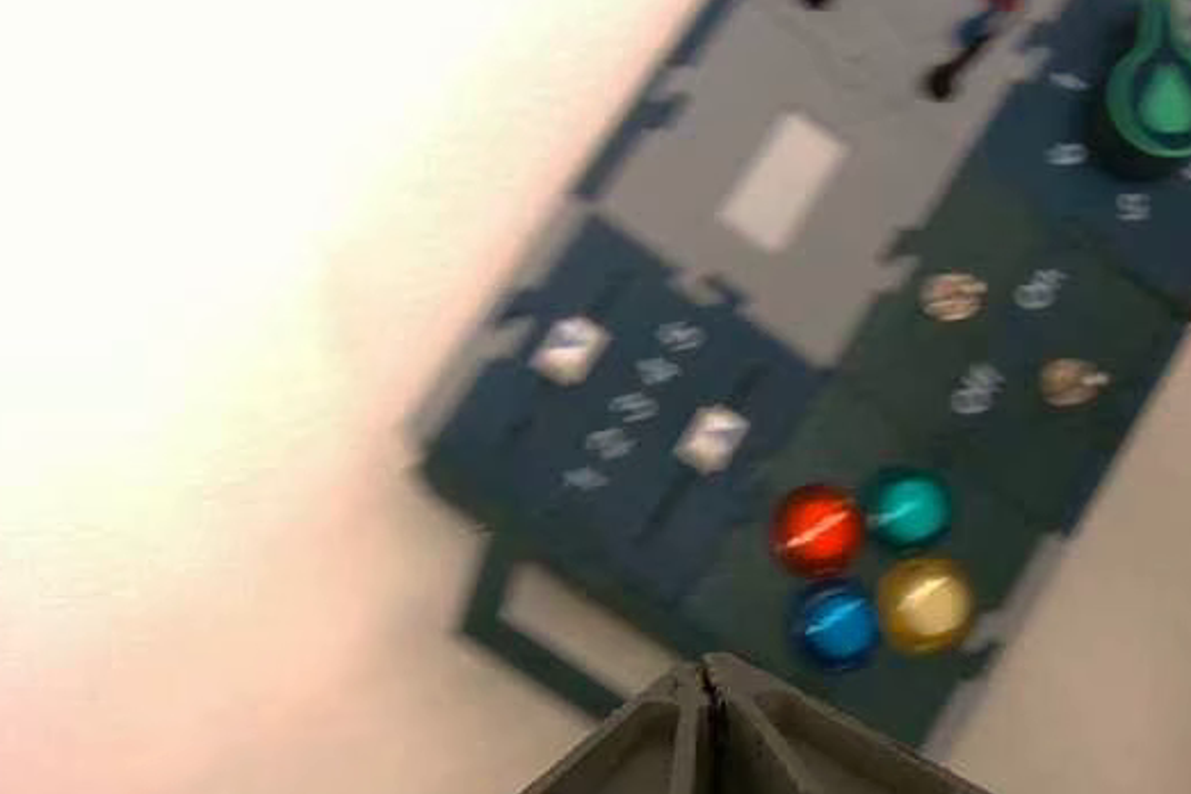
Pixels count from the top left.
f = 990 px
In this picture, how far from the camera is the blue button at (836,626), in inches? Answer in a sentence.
The blue button at (836,626) is at a depth of 12.9 in.
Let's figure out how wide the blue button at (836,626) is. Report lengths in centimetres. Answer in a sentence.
To fit around the blue button at (836,626), the fingers should spread 2.6 cm.
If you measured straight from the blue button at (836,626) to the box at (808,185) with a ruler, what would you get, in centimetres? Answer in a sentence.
The vector from the blue button at (836,626) to the box at (808,185) has a length of 15.5 cm.
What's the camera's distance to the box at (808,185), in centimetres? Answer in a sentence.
The distance from the camera to the box at (808,185) is 34.8 cm.
